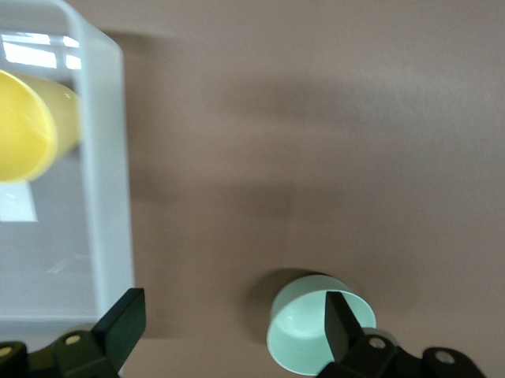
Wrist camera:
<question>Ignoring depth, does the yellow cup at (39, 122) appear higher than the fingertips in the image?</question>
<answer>Yes.</answer>
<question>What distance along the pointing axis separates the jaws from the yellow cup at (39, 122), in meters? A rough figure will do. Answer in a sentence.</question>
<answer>The forward distance from the fingertips along the tool axis to the yellow cup at (39, 122) is 0.12 m.</answer>
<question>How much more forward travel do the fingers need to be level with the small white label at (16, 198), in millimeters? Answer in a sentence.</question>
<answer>In the pointing direction, the distance still to close between the jaws and the small white label at (16, 198) is 137 mm.</answer>
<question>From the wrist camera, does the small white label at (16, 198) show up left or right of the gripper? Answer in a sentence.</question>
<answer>For alignment with the small white label at (16, 198), the direction of travel is left.</answer>
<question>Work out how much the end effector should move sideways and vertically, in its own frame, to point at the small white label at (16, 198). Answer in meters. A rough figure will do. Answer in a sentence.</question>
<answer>In the gripper's own frame, pointing the fingers straight at the small white label at (16, 198) calls for a shift of 0.22 m left and 0.04 m up.</answer>
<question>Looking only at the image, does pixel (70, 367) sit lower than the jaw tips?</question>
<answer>Yes.</answer>
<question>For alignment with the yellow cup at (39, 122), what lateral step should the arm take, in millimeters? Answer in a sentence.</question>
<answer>Lining my fingers up with the yellow cup at (39, 122) takes a sideways move of 183 mm left.</answer>
